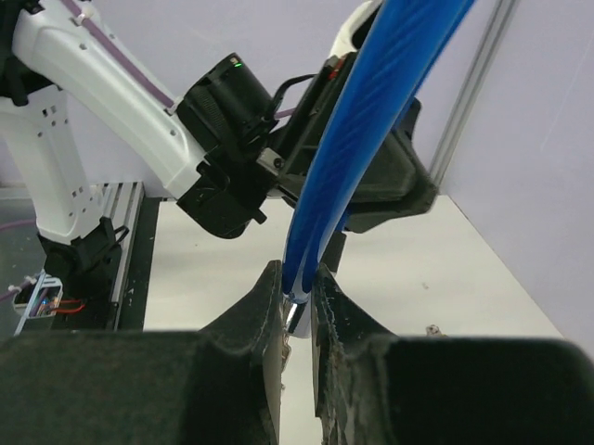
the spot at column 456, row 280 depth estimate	70cm
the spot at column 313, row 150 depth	20cm
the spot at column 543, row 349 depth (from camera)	3cm
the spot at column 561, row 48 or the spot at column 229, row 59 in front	the spot at column 229, row 59
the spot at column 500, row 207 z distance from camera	75cm
